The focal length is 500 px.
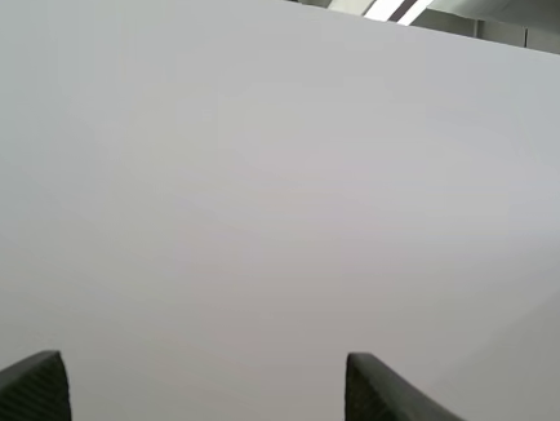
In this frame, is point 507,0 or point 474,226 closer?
point 474,226

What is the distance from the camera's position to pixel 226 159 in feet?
1.231

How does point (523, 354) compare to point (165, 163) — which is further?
point (523, 354)

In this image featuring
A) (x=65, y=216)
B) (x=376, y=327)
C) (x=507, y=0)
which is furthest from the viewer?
(x=507, y=0)

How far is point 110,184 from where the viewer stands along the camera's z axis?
0.356m

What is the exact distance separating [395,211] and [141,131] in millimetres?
206

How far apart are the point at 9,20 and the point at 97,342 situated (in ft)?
0.760

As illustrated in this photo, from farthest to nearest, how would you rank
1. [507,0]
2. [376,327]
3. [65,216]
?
[507,0]
[376,327]
[65,216]

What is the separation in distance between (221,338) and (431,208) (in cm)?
20.0

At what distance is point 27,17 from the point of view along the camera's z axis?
1.108ft

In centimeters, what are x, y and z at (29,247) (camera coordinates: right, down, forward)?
(-17.8, 2.6, 34.6)

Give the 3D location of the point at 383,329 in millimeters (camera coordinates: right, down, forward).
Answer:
(84, 97, 405)

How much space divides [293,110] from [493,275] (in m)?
0.220

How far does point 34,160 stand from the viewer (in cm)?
34.5

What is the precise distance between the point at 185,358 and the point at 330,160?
7.40 inches

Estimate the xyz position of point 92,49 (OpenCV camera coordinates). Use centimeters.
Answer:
(-13.0, -11.2, 34.8)

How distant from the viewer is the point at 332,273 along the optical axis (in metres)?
0.395

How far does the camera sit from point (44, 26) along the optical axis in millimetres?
340

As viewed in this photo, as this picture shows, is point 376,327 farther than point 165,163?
Yes

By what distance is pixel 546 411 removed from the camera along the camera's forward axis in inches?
17.12

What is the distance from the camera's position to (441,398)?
16.33 inches

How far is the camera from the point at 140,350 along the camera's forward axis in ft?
1.189

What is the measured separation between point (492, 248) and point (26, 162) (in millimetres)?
372
